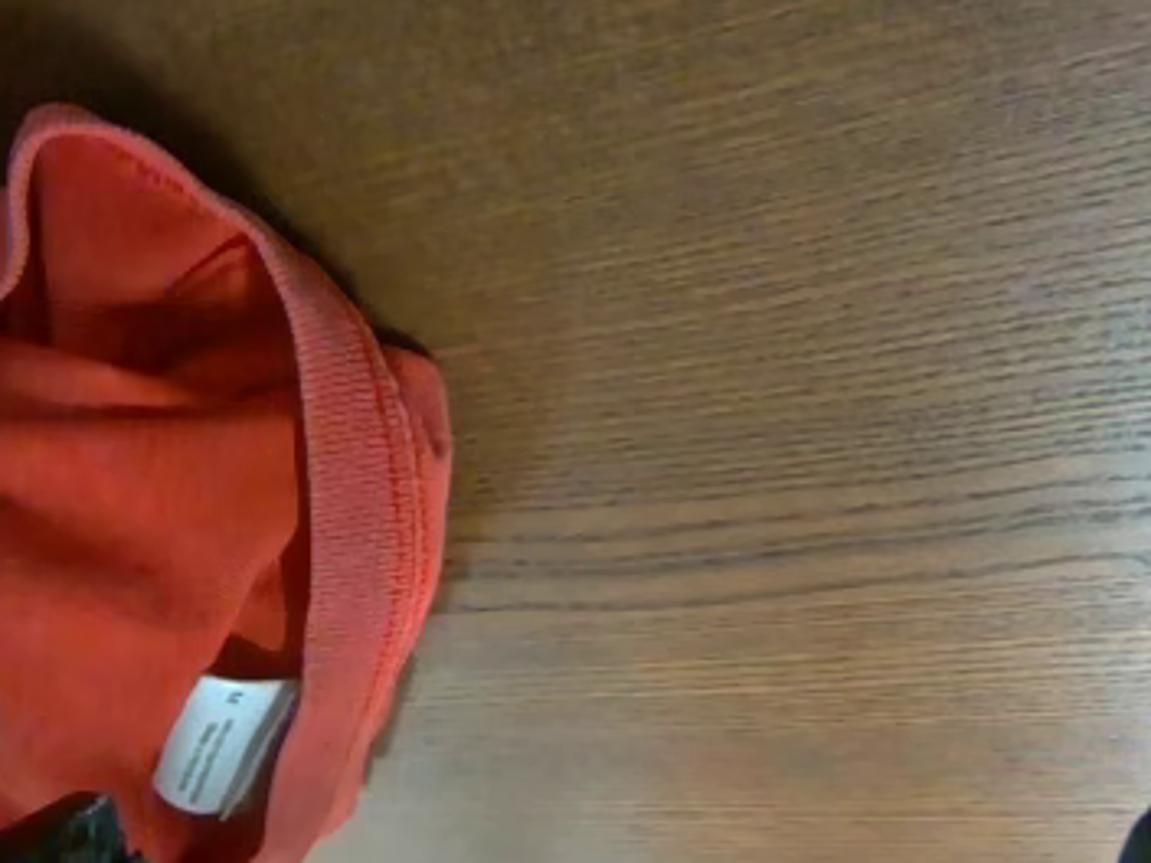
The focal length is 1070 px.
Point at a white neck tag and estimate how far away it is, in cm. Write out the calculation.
Pixel: (230, 724)
Edge pixels: (180, 719), (266, 759)
Span in pixels = √((266 - 180)² + (759 - 719)²) = 95 px
True span ≈ 1.8 cm
Distance from the camera = focal length · true span / span in pixels = 1070 · 1.8 / 95 = 20.3 cm
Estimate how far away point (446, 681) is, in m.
0.266
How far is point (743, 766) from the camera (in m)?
0.260
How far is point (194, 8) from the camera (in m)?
0.181
